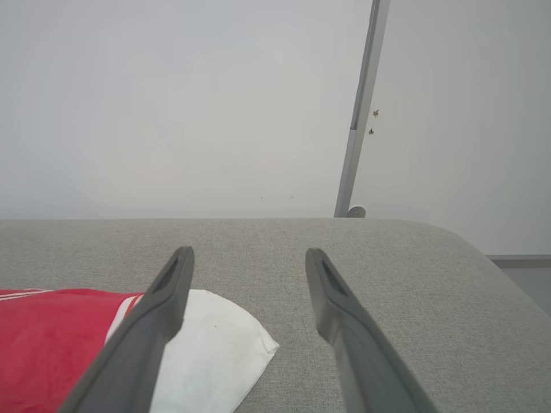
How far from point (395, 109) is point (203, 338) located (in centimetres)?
58.1

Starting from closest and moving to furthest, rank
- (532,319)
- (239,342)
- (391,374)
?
(391,374)
(239,342)
(532,319)

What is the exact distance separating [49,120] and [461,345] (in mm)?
679

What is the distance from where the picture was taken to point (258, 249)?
36.6 cm

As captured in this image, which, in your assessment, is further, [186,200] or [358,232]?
[186,200]

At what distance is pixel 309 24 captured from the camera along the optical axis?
471 mm

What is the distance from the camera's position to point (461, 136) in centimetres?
66.1

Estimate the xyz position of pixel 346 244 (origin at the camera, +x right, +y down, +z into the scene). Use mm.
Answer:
(94, 51, 395)

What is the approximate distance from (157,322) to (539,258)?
3.585ft

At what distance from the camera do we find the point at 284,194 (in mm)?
611

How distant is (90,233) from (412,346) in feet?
1.334

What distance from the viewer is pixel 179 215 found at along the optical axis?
23.67 inches

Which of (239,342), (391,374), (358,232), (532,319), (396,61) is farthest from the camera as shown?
(396,61)

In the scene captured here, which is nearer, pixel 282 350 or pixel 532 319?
pixel 282 350

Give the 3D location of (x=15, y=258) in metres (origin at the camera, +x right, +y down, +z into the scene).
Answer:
(-0.320, 0.065, 0.317)

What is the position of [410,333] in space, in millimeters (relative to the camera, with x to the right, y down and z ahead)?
(123, 118, 277)

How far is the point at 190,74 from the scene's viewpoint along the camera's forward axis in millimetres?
480

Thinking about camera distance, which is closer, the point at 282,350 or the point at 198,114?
the point at 282,350

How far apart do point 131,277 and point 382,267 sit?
11.44 inches

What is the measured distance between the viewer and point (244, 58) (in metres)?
0.481

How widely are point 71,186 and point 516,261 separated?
1141mm

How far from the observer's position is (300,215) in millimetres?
638

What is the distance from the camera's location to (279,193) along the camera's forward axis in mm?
608
